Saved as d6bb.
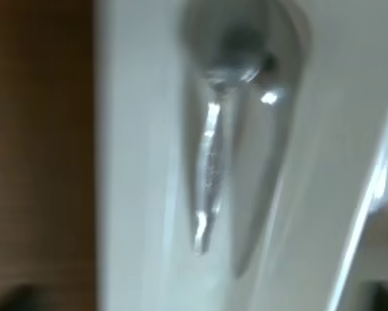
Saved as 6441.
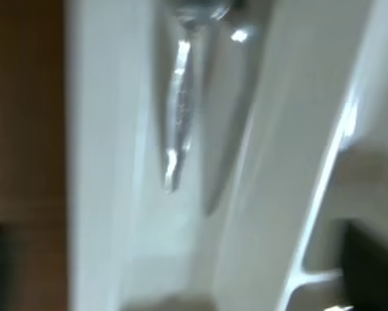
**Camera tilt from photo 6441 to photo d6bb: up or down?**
up

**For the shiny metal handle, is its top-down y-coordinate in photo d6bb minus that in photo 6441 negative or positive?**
positive

